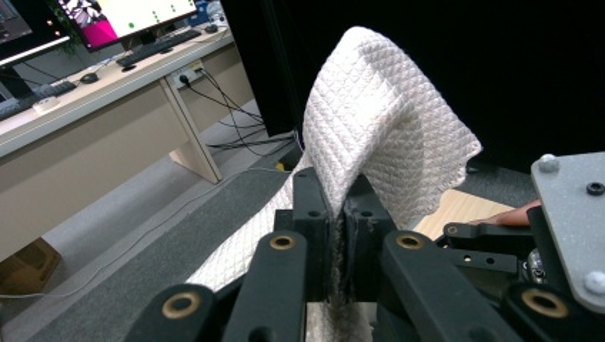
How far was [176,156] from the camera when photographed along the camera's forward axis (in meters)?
2.055

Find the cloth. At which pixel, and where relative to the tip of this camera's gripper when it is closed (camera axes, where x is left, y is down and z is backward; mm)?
[378, 107], offset (-13, -27, 21)

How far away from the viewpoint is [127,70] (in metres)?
1.390

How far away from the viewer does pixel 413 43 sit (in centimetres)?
104.1

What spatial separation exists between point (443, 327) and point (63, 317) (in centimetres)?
177.2

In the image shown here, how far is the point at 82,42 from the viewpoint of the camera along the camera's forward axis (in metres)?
1.497

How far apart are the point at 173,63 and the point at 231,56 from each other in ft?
1.120

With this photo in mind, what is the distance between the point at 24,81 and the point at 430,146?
1.975m

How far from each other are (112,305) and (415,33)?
160.4 centimetres

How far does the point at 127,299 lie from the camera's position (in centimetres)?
132.1

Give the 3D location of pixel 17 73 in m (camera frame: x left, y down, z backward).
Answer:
(1.474, -0.509, -1.595)

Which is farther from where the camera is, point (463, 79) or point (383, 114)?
point (463, 79)

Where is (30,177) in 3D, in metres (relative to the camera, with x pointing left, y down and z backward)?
(1.047, 0.023, -1.183)

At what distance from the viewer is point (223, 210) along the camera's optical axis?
163.6 cm

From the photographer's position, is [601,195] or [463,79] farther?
[463,79]

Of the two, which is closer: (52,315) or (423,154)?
(423,154)

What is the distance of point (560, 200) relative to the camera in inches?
3.79

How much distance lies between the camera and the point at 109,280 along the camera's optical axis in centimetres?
143.8
